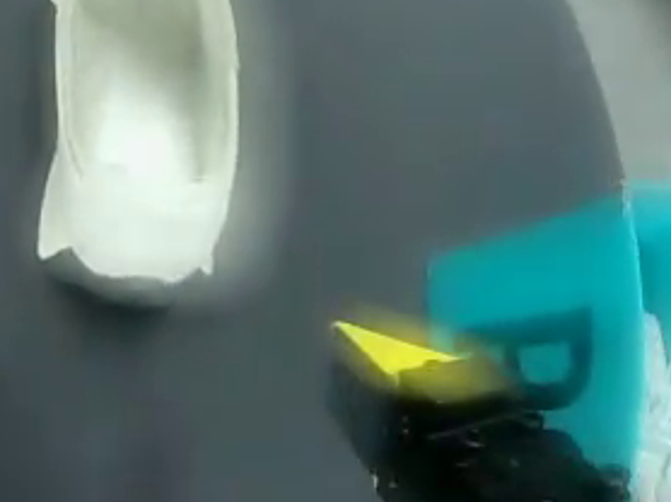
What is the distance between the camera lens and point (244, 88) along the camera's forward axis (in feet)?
0.997

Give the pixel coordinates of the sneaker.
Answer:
[141, 80]

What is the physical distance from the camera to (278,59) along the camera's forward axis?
320mm

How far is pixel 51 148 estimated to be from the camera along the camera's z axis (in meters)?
0.240

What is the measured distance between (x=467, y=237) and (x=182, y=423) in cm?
22.8

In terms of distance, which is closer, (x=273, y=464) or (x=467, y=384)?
(x=467, y=384)

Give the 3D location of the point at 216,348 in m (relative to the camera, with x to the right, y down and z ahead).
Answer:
(-0.061, 0.053, 0.268)

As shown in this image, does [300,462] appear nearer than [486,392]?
No

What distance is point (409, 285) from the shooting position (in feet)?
1.098

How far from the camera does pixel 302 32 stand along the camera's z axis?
0.334 meters

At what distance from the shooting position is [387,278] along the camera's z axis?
327mm

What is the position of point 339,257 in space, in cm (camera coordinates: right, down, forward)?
(0.2, 0.4, 31.3)

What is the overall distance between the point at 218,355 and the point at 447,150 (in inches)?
8.70

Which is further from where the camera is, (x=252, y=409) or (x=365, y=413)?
(x=252, y=409)

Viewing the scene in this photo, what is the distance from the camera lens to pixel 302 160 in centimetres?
31.4

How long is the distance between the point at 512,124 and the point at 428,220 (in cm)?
14.2

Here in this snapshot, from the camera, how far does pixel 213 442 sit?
260 mm

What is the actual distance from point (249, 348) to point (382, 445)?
19.4 cm
